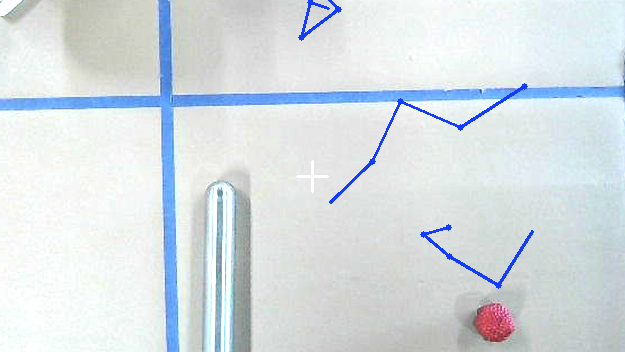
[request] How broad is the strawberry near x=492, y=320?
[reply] I'd say 3.1 cm.
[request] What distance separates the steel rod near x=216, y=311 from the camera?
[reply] About 40.8 cm.
